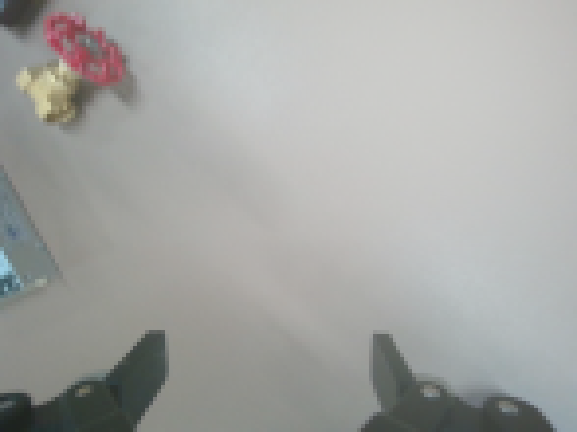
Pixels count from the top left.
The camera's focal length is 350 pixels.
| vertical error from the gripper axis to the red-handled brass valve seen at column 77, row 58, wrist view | 16 cm up |
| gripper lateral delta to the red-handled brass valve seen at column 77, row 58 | 13 cm left |
